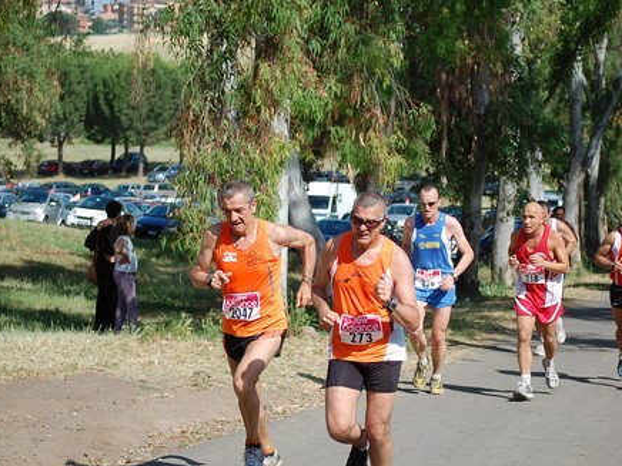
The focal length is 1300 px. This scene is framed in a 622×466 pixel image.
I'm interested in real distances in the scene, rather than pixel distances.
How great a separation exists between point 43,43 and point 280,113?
1630cm

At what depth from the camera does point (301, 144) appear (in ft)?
61.3

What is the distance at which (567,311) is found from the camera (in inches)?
1011

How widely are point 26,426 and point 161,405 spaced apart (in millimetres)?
1727

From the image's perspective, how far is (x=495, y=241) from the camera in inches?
1261

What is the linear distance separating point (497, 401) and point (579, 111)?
24705mm

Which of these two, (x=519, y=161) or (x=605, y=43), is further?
(x=605, y=43)

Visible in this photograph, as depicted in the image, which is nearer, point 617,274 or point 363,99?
point 617,274

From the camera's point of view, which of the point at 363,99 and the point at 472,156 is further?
the point at 472,156

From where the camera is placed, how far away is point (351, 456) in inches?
317

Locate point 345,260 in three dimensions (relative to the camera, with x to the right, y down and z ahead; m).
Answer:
(0.22, 0.17, 8.09)

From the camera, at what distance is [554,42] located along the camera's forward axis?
105 feet

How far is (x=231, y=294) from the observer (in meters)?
8.88

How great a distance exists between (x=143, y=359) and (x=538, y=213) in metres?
4.34

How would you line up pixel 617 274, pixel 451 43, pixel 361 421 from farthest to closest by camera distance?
pixel 451 43 > pixel 617 274 > pixel 361 421

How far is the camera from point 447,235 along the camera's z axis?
1347 centimetres

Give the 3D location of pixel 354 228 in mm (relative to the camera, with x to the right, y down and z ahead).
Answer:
(268, -26, 8020)

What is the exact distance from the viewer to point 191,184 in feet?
53.3

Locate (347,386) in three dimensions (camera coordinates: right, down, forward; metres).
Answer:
(0.22, 0.93, 7.89)

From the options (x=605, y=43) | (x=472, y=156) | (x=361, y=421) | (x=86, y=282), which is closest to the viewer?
(x=361, y=421)

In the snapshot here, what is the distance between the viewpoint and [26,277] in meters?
32.1

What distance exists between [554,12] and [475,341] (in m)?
10.0

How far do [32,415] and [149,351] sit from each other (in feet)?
12.9
